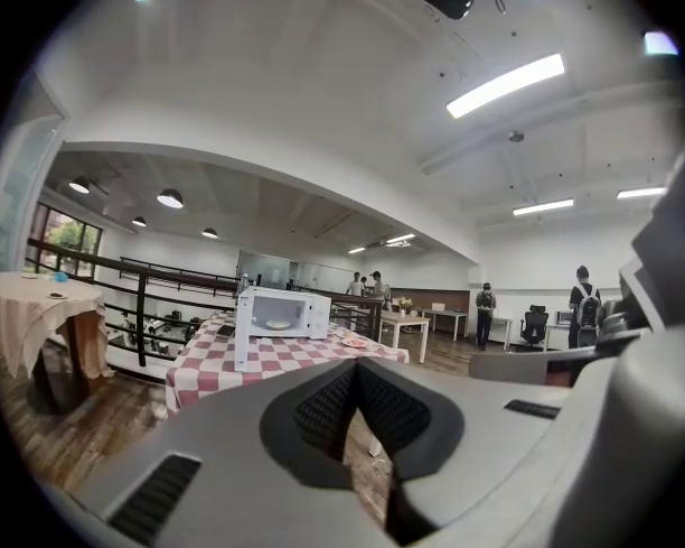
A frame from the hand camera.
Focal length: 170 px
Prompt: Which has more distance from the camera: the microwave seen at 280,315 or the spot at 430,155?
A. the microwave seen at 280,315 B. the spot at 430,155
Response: B.

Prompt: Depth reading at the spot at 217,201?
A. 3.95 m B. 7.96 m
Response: A.

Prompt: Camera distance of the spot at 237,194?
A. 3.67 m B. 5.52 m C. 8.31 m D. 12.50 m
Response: A.

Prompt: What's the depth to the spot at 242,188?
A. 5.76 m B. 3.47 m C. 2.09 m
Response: B.

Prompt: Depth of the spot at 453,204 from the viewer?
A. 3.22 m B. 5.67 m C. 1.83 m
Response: A.

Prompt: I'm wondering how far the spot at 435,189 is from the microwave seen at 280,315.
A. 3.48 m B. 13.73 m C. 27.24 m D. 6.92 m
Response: A.

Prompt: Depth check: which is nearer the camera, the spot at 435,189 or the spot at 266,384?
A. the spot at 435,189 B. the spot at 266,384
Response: B.

